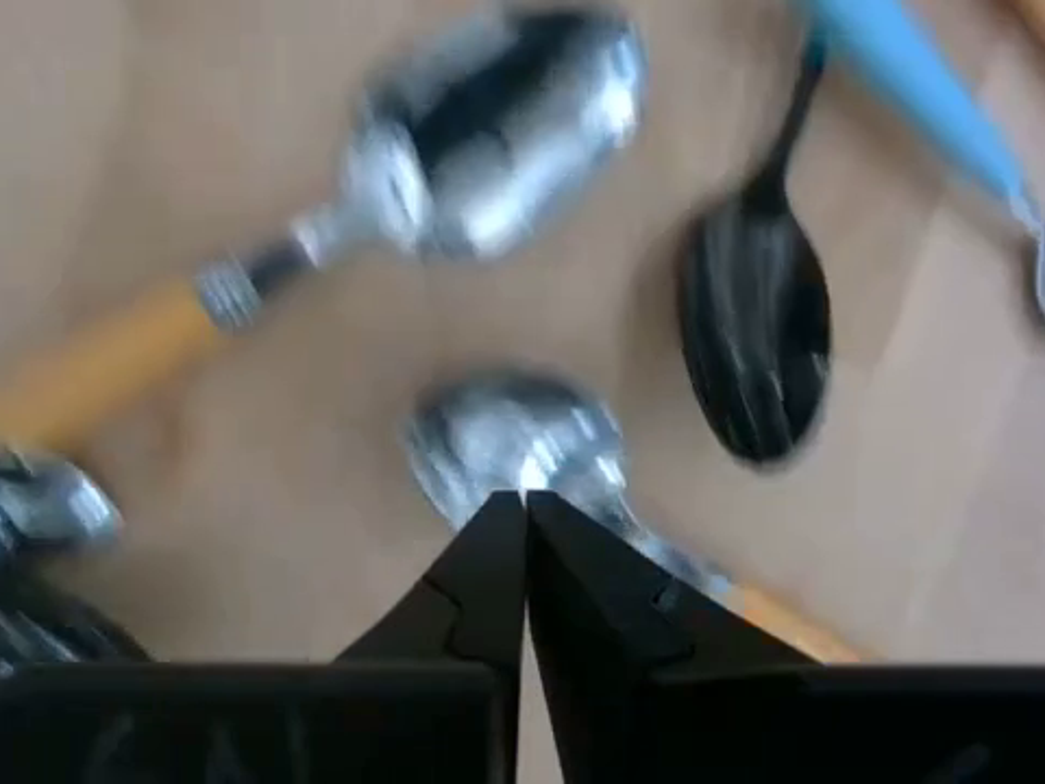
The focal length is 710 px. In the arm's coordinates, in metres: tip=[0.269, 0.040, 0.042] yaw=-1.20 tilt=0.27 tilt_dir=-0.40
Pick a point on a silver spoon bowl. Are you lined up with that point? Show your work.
Silver spoon bowl: pixel (501, 445)
Where the gripper would land: (477, 463)
Gap right in the image ~ 0.005 m
Gap up in the image ~ 0.004 m
Image right, in the arm's axes = (cos(yaw), sin(yaw)) = (cos(-1.20), sin(-1.20)) = (0.362, -0.932)
Image up, in the arm's axes = (-sin(yaw), cos(yaw)) = (0.932, 0.362)
Move = gap right * image right + gap up * image up = 0.005 * (0.362, -0.932) + 0.004 * (0.932, 0.362) = (0.006, -0.003) m
Goal = tip + move = (0.269, 0.040) + (0.006, -0.003) = (0.275, 0.037) m
Length of the move = sqrt(0.006**2 + (-0.003)**2) = 0.007 m
Lined up (within 0.02 m)? 0.007 < 0.02, so yes
